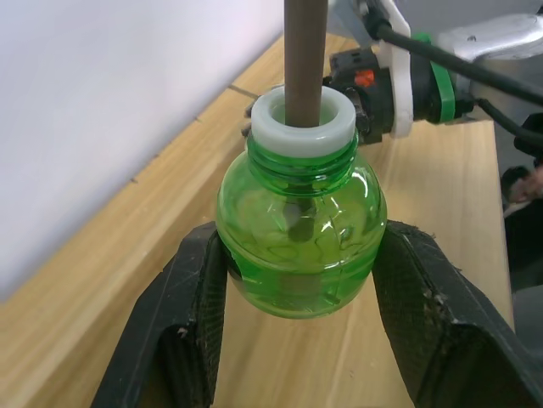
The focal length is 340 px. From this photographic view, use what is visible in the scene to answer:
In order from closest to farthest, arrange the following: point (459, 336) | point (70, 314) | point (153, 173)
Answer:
1. point (459, 336)
2. point (70, 314)
3. point (153, 173)

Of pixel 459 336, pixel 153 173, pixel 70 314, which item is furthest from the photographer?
pixel 153 173

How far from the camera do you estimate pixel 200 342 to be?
0.199 feet

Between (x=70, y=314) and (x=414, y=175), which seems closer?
(x=70, y=314)

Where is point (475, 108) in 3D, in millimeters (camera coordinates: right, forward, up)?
(139, 224, 62)

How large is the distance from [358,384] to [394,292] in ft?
0.409

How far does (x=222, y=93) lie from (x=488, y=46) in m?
0.247

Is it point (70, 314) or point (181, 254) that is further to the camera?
point (70, 314)

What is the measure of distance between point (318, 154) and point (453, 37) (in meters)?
0.204

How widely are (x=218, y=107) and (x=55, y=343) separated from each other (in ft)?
0.813

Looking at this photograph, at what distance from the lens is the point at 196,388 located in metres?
0.063

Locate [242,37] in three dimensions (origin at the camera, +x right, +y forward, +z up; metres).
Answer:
(-0.031, 0.383, 0.187)

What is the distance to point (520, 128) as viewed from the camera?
20.2 centimetres

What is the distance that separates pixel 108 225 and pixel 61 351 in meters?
0.085

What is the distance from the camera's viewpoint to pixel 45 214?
8.07 inches

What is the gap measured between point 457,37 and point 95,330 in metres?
0.277

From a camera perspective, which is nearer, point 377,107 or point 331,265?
point 331,265

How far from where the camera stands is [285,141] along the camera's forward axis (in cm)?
6.3

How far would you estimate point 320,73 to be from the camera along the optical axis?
0.201ft

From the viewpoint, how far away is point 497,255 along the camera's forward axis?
24.1 cm

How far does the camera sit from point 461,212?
26.8cm

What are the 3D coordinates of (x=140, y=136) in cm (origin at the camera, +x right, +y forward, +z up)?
(-10.3, 26.7, 5.1)

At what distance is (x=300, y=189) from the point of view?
0.225ft
